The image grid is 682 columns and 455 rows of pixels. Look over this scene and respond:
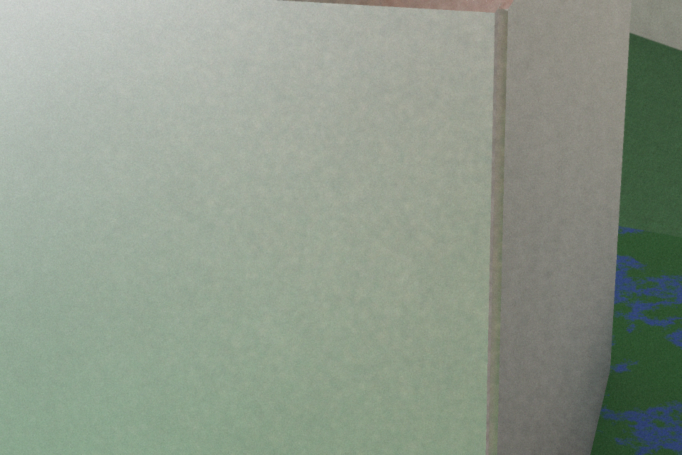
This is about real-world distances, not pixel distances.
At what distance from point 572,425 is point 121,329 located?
0.37m

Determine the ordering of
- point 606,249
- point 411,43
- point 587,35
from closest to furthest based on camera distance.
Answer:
1. point 411,43
2. point 587,35
3. point 606,249

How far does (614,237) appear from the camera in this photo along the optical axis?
43.26 inches

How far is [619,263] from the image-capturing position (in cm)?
134.0

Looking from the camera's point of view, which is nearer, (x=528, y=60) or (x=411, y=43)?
(x=411, y=43)

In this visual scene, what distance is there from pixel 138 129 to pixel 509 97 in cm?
14.2

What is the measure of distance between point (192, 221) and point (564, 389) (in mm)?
319

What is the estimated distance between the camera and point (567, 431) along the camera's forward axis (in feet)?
2.95

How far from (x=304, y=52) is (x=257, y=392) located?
0.483ft

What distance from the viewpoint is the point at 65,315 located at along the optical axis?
64.9cm

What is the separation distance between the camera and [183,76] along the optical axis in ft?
1.94

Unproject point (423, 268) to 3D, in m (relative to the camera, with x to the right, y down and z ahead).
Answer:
(0.031, 0.015, 0.596)

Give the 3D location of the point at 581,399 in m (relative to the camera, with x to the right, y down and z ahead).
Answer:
(0.147, 0.105, 0.968)

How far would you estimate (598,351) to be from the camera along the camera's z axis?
105.9 centimetres

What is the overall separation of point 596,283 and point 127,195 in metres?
0.45

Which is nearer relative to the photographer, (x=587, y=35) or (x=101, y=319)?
(x=101, y=319)

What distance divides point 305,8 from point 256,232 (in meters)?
0.09

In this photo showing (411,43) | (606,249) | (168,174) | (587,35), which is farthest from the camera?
(606,249)

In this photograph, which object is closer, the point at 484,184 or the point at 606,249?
the point at 484,184

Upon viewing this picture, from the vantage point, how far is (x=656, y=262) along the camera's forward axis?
134.0 centimetres

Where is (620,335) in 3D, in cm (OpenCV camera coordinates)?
(21.6, 8.3, 122.4)

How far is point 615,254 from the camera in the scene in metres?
1.13

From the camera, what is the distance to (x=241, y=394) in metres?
0.64
